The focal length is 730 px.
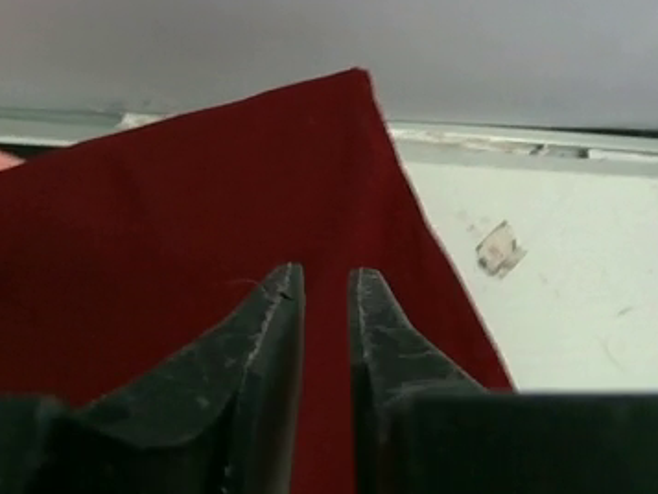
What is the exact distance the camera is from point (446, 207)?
1.213ft

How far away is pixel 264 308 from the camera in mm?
128

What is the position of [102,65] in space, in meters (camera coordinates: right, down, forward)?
(-0.111, -0.089, 0.354)

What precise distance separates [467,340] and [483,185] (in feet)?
0.409

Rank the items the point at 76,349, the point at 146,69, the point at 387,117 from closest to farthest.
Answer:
the point at 76,349, the point at 146,69, the point at 387,117

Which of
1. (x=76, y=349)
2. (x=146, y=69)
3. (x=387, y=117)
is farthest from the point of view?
(x=387, y=117)

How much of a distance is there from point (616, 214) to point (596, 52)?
0.088 meters

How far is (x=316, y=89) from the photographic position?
0.296 metres

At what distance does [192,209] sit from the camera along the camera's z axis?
0.925 feet

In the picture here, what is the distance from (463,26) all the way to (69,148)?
192mm

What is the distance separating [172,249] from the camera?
27.8 cm

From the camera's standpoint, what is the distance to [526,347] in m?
0.342

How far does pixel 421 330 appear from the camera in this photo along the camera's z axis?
0.277 m

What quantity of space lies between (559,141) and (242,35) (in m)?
0.205

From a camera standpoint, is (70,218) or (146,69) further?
(146,69)

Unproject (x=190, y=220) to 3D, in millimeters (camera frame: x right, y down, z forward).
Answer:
(-53, -11, 281)

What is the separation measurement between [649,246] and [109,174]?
10.90 inches

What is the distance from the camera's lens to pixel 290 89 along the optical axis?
0.971ft

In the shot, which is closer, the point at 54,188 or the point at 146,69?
the point at 54,188

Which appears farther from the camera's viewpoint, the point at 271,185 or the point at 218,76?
the point at 218,76

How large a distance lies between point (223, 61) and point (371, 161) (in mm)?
115

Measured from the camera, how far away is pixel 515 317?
13.72 inches

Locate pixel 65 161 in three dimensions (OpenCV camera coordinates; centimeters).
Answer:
(-10.2, -3.3, 28.2)
